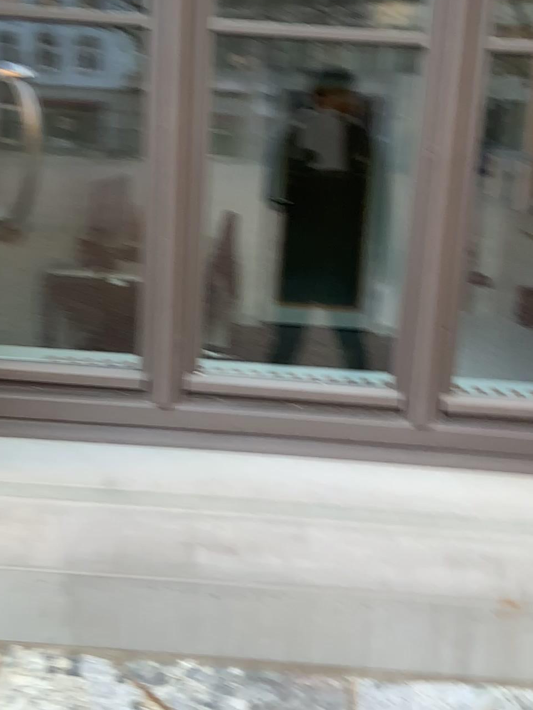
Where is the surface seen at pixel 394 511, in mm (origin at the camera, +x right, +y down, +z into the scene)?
(255, 310, 1768)

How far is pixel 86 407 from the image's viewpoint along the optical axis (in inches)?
78.6

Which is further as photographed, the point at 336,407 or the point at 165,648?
the point at 336,407

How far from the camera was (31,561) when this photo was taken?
1742mm

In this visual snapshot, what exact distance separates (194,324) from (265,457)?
0.33 meters

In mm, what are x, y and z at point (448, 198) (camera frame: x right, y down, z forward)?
(381, -326, 1808)

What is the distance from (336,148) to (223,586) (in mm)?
916

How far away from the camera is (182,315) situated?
6.32ft

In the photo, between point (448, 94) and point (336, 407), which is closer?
point (448, 94)

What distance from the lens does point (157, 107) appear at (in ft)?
5.99

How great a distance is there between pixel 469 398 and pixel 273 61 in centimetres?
85

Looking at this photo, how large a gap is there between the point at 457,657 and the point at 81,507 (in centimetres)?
78

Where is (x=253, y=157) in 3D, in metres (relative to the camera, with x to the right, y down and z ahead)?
(-0.03, -0.42, 1.87)

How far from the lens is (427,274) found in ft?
6.07

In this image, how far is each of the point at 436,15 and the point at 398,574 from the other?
1.10 meters

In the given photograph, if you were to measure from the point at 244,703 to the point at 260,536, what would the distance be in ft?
1.10

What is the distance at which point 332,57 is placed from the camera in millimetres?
1812

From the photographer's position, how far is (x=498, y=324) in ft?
13.0

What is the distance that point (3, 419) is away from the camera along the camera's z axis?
6.50 feet

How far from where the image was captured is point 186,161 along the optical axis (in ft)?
6.06
